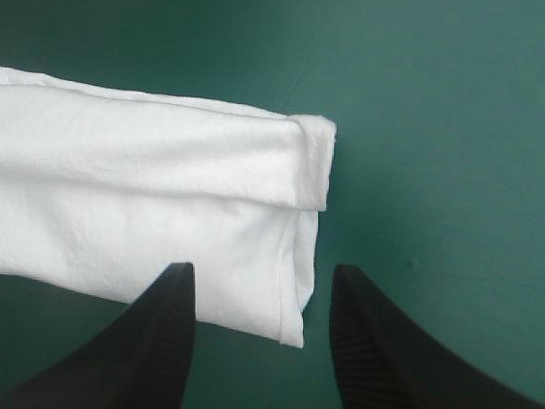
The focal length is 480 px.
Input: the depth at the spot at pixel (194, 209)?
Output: 10.1in
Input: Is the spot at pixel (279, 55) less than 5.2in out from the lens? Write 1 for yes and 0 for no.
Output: 0
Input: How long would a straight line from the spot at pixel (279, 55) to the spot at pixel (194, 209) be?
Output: 3.8in
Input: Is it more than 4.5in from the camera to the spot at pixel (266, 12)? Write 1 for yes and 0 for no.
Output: 1
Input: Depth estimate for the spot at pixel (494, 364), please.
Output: 9.9in
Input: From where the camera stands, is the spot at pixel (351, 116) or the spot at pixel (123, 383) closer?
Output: the spot at pixel (123, 383)
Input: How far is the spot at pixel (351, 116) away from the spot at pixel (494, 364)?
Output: 5.7in
